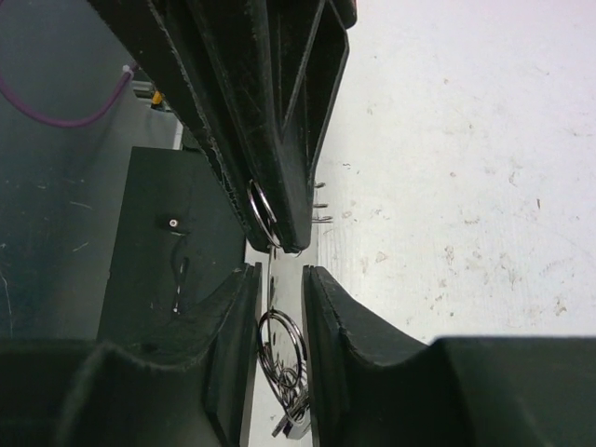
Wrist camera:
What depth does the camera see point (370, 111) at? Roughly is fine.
Depth: 50 cm.

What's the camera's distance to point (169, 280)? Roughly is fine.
About 40 cm from the camera.

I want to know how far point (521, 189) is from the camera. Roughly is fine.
Somewhere near 49 cm.

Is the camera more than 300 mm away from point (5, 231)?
yes

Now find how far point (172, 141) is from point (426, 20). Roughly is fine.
Approximately 39 cm.

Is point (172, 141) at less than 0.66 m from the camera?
yes

